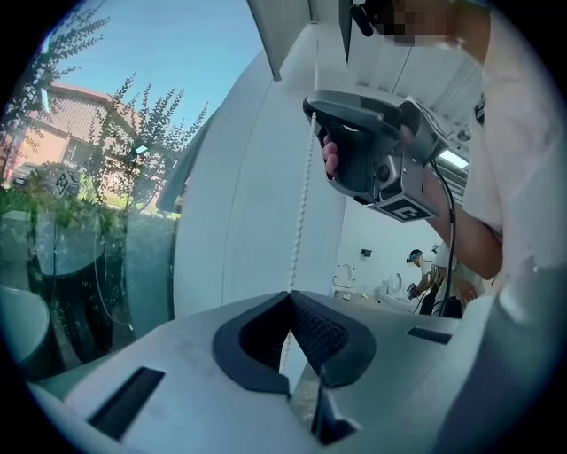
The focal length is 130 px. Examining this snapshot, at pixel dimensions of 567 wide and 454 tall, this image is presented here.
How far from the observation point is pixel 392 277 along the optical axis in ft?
6.251

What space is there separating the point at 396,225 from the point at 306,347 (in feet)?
10.188

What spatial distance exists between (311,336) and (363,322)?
0.037 m

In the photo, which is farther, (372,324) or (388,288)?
(388,288)

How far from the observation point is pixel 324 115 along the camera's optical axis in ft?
0.380

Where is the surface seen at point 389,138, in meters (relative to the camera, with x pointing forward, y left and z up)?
(0.102, -0.110, 0.092)

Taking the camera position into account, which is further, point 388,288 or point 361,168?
point 388,288

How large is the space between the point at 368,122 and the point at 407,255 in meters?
3.124

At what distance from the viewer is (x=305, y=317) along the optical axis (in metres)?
0.080

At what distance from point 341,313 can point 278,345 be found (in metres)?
0.055

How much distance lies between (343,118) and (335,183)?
73 millimetres

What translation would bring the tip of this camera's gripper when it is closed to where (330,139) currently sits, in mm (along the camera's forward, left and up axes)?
(29, -49, 158)

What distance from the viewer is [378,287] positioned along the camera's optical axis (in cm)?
203.4

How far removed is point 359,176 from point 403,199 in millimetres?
59

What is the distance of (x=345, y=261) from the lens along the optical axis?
2300 mm

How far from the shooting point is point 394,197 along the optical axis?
0.107 metres

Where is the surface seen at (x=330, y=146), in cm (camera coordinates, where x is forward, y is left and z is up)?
(13.9, -5.5, 9.4)

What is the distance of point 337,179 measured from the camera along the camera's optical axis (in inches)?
5.84

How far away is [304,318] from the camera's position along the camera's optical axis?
81 millimetres

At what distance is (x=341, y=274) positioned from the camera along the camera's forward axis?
211.5 cm

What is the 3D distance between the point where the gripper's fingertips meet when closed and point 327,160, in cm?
14.4

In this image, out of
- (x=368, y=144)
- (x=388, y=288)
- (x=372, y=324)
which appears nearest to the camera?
(x=372, y=324)

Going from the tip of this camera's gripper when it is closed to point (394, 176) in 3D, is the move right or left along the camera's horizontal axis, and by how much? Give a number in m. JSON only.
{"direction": "right", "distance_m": 0.094}

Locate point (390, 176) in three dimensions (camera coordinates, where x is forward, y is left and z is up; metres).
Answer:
(0.103, -0.101, 0.048)

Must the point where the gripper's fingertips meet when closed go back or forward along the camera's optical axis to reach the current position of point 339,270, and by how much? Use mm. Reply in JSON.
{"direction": "forward", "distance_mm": 2030}

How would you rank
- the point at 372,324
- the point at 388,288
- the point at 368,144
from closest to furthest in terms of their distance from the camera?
the point at 372,324 < the point at 368,144 < the point at 388,288
